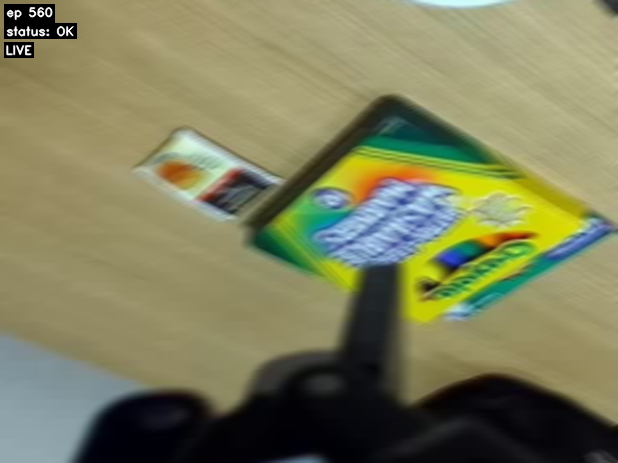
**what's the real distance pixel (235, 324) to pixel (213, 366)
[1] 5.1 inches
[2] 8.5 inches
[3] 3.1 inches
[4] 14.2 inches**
3

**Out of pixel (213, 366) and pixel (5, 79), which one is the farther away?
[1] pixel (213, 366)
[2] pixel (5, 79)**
1

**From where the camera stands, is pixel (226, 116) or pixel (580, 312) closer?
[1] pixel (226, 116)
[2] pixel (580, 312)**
1

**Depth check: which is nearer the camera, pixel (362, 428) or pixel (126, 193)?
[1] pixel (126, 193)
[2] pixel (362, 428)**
2

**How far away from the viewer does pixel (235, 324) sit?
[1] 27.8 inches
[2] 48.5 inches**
1

